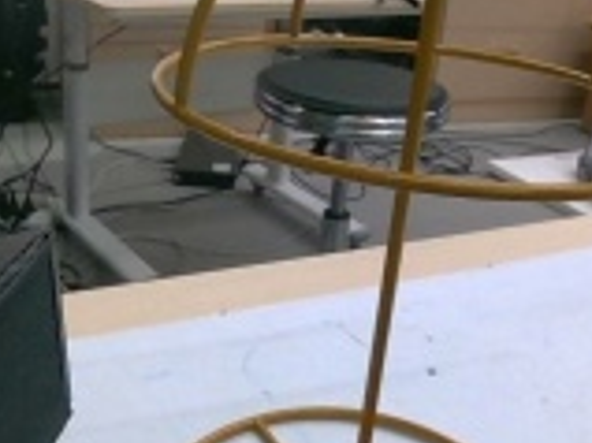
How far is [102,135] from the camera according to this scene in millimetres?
2691

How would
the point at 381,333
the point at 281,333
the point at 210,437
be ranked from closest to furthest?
the point at 381,333
the point at 210,437
the point at 281,333

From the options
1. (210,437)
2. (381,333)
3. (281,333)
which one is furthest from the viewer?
(281,333)

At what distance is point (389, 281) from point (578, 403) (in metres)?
0.204

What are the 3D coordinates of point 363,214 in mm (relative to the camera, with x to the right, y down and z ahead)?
(190, -20, 2309)

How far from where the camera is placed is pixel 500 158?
286.5 centimetres

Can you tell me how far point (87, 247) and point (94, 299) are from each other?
1.429 metres

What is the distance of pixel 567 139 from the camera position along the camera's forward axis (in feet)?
10.308

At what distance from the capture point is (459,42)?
3.108m

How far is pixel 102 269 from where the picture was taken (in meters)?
1.823

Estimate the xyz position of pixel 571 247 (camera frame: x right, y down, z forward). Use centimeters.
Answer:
(20.7, 2.0, 60.9)

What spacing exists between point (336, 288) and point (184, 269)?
1409mm

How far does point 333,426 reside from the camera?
1.258 feet

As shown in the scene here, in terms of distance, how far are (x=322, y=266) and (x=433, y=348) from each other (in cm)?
11.9

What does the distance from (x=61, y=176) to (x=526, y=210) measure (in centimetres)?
135.6

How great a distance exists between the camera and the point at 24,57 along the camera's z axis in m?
2.776

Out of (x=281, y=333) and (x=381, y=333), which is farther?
(x=281, y=333)

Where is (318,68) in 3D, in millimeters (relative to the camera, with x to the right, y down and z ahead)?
(38, -262, 1401)

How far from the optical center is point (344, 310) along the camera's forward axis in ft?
1.602

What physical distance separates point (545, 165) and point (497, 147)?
28.5 centimetres

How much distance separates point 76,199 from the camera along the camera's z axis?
6.391ft
